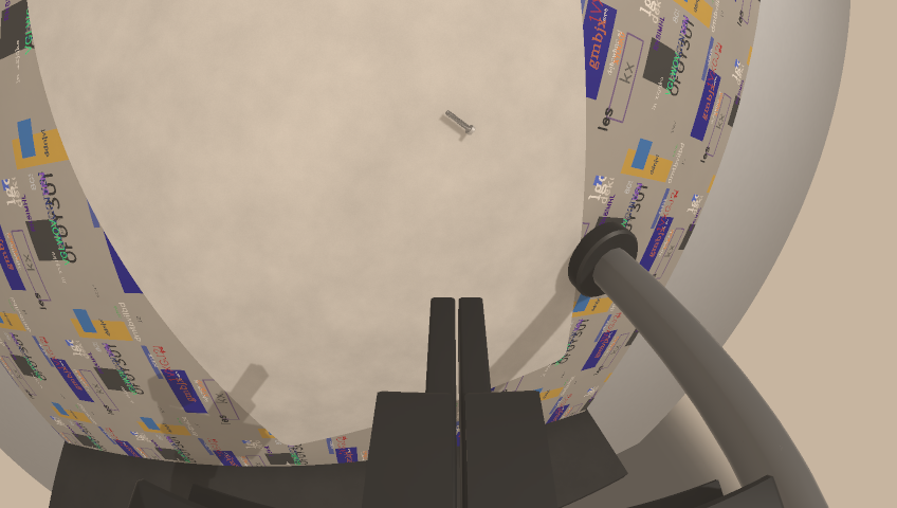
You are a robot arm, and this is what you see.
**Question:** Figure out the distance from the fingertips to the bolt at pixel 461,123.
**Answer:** 17.2cm.

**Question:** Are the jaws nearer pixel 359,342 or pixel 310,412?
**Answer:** Should be pixel 359,342.

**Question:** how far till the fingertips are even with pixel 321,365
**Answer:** About 12.2cm, forward only.

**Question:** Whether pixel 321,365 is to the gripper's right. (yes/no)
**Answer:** no

